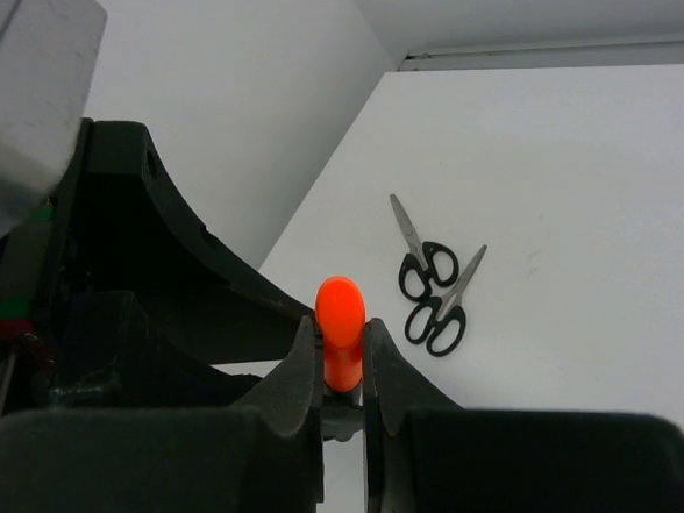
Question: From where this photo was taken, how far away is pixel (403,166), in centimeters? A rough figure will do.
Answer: around 56 cm

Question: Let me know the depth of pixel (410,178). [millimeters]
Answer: around 543 mm

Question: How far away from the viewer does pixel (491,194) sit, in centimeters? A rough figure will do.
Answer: around 46 cm

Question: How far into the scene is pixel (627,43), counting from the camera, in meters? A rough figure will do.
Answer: around 0.47 m

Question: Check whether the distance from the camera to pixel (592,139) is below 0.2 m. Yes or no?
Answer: no

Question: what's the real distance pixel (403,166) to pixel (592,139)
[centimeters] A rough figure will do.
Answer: around 21 cm

